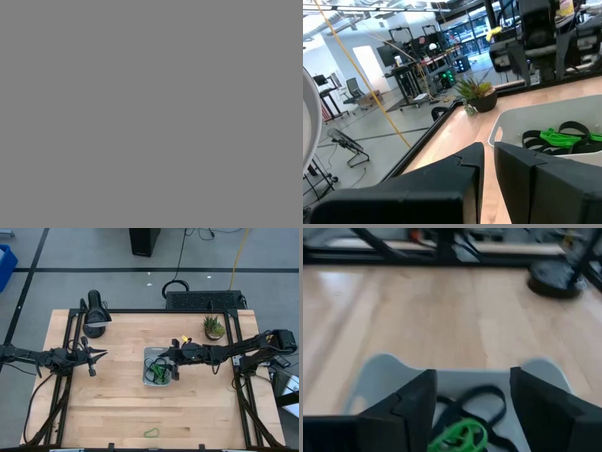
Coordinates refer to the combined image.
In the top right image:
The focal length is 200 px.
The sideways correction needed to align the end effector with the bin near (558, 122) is 16.1 cm right.
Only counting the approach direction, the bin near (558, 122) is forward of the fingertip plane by 26.0 cm.
